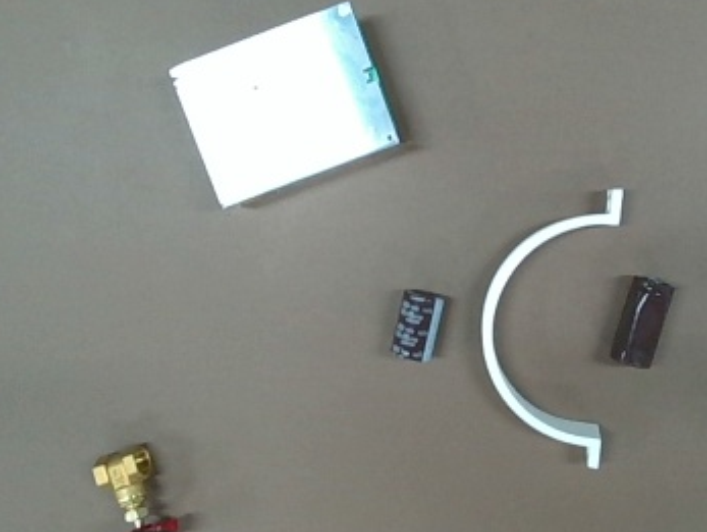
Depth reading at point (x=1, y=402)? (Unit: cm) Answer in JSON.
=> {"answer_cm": 63.9}
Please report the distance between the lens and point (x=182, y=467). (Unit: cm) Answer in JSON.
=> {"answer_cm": 62.3}
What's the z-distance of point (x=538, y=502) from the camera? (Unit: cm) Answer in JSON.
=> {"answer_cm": 58.1}
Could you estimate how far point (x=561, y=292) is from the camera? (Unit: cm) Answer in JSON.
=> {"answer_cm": 56.1}
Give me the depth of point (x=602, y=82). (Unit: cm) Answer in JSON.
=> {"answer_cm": 54.1}
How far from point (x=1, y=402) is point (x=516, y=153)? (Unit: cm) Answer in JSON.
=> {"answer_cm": 43.4}
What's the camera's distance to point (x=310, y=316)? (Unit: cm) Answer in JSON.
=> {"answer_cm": 59.4}
